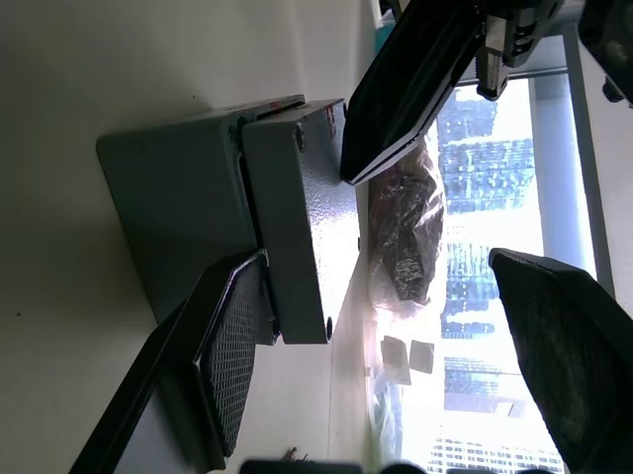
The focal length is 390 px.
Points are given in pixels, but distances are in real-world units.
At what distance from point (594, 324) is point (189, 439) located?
0.229 ft

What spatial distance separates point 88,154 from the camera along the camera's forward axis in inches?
3.90

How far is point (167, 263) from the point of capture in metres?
0.112

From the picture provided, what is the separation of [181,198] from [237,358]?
0.158 ft

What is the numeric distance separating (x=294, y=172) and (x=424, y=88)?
60mm

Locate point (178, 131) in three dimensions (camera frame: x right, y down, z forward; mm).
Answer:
(-34, -25, 97)

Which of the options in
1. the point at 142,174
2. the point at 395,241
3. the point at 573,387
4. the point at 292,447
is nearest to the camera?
the point at 573,387

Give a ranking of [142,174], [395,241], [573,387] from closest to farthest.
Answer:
1. [573,387]
2. [142,174]
3. [395,241]

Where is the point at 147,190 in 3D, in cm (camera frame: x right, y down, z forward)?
(-4.5, -1.2, 10.4)

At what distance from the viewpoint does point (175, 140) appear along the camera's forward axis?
0.097 metres

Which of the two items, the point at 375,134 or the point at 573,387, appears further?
the point at 375,134

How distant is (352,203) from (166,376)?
114 mm

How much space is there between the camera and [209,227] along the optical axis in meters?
0.105

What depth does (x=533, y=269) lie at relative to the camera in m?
0.083

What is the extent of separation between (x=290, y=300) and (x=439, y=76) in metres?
0.088

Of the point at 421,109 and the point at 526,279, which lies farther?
the point at 421,109

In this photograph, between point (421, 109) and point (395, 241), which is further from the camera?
point (395, 241)

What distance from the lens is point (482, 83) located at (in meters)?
0.172

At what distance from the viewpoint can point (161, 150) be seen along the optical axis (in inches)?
3.90

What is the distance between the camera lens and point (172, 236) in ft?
0.354

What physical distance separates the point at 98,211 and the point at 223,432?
68 mm

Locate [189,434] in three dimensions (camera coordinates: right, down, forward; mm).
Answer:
(-21, 34, 63)

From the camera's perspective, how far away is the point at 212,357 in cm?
6.4
